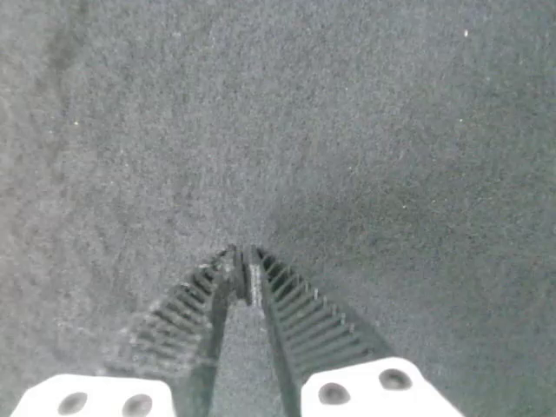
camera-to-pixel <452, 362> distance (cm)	15.0
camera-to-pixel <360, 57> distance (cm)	13.1
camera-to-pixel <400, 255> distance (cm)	14.3
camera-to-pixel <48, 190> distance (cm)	13.5
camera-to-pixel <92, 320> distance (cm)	14.2
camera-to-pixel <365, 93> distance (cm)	13.3
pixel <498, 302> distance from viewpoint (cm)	14.7
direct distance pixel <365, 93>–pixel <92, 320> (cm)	12.5
